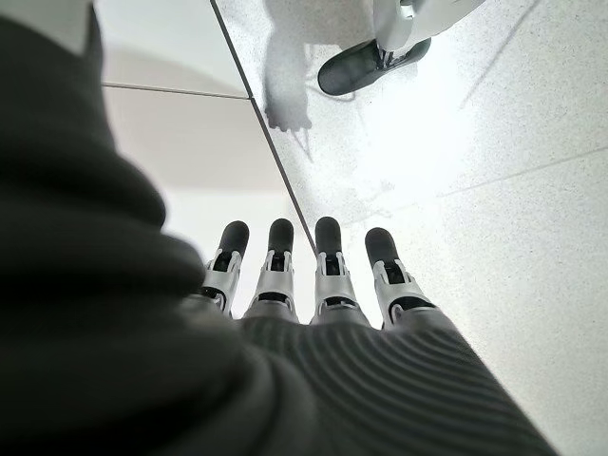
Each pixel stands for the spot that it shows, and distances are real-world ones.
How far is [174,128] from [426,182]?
0.46 m

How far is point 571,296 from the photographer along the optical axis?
0.53m

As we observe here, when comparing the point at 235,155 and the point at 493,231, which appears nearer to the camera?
the point at 235,155

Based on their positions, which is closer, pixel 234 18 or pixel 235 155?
pixel 235 155

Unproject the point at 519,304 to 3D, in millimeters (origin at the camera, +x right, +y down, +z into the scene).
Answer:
(489, 150, 566)

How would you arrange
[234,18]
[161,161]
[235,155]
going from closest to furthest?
1. [161,161]
2. [235,155]
3. [234,18]

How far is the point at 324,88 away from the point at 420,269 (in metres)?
0.41

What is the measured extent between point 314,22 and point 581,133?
1.576 feet

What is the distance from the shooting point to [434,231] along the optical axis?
56.1cm

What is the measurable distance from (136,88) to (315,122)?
14.20 inches

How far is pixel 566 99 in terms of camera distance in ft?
1.43

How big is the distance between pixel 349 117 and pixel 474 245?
35.1cm

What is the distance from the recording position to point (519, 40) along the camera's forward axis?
1.403ft

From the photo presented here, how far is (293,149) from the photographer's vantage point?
1.862 feet

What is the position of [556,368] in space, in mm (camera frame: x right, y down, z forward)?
(593, 294, 583)

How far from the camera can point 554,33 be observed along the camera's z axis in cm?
41.0

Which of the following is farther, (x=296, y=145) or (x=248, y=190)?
(x=296, y=145)

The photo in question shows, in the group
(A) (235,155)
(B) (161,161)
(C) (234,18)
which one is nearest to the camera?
(B) (161,161)

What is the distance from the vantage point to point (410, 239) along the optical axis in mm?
577

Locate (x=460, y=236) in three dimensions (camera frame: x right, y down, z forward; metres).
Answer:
(0.357, 0.011, 0.552)

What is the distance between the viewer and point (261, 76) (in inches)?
21.02

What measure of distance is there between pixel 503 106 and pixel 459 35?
13.8cm

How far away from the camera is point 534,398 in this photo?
2.024 feet
